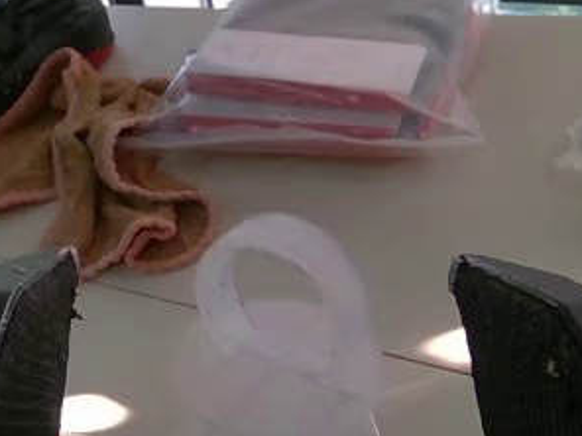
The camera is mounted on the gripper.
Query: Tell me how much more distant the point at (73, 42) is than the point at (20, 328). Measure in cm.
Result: 64 centimeters
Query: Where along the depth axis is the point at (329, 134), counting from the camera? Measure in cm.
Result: 54 centimeters
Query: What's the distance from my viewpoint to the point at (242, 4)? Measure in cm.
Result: 64 centimeters
